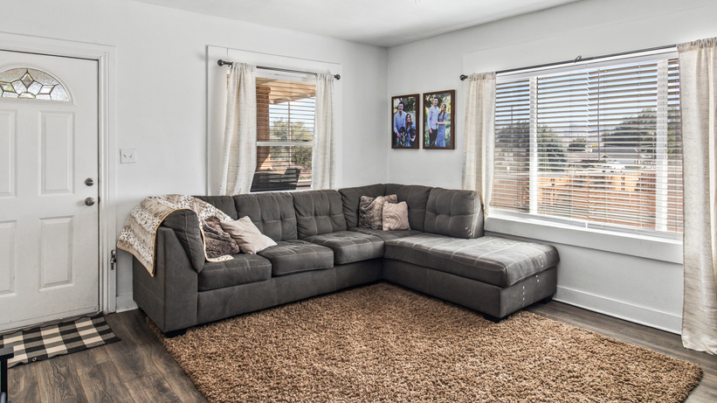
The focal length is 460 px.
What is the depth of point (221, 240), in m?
3.590
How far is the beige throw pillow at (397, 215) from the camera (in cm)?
477.7
